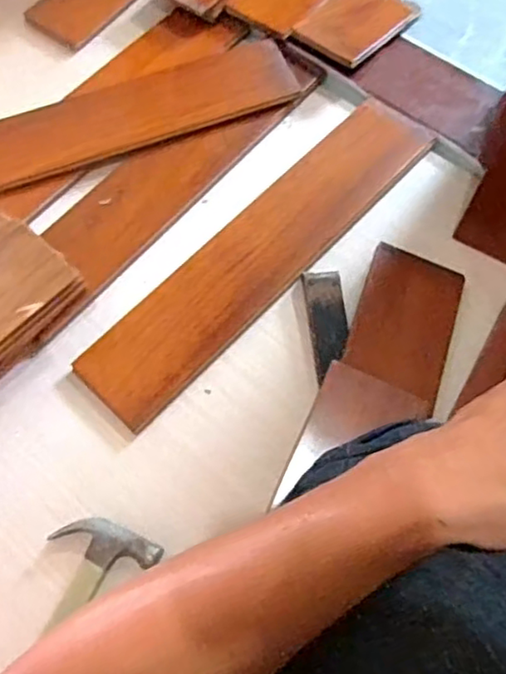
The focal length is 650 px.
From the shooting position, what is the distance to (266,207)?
97.6cm

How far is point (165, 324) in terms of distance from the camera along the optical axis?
878 mm

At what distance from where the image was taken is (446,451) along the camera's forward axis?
314mm

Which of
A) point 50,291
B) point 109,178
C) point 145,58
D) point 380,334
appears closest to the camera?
point 50,291

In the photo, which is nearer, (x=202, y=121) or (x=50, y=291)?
(x=50, y=291)

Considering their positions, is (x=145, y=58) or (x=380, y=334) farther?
(x=145, y=58)

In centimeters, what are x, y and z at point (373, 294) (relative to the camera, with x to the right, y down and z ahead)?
(16.1, -5.8, 86.4)

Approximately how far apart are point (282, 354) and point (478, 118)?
508mm

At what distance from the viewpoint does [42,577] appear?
77.6cm

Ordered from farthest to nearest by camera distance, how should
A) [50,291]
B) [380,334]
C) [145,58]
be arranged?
[145,58], [380,334], [50,291]

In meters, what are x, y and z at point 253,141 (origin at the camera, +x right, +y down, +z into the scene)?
(0.000, -0.311, 1.011)

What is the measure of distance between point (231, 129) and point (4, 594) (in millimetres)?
725

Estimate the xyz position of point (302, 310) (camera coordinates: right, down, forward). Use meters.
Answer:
(0.069, -0.039, 0.911)

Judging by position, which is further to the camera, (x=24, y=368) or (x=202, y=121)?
(x=202, y=121)

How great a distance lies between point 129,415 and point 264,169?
1.424ft

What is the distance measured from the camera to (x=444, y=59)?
107.8cm

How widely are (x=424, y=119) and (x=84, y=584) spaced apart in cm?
83.8

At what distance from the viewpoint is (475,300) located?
89.9 cm

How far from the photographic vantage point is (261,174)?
0.992 m

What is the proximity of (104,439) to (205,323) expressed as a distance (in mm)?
200

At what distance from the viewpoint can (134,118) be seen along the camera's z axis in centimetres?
102.8

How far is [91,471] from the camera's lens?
0.817 m

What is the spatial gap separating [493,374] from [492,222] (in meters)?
0.213
